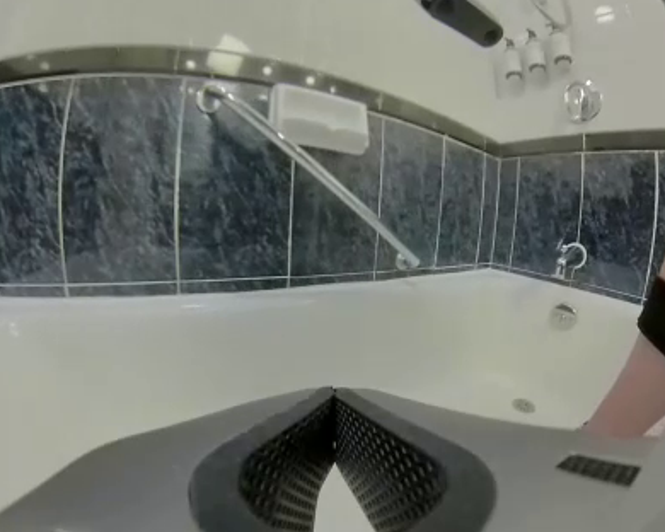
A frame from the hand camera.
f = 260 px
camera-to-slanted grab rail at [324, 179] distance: 18.5 inches
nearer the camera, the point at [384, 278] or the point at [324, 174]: the point at [324, 174]
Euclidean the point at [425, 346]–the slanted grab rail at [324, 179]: 20.4 inches
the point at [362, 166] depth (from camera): 23.2 inches
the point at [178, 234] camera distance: 17.5 inches
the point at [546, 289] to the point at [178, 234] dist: 40.5 inches
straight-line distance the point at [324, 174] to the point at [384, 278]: 13.3 inches
